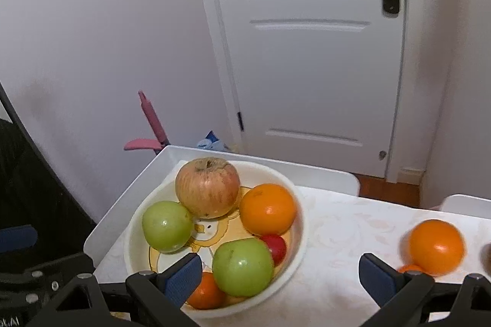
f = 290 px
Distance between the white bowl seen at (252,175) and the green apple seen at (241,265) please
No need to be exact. ~149 mm.
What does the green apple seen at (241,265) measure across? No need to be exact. ~50 mm.
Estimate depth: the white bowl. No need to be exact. ~344 mm.
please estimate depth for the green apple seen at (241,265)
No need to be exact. ~218 mm.
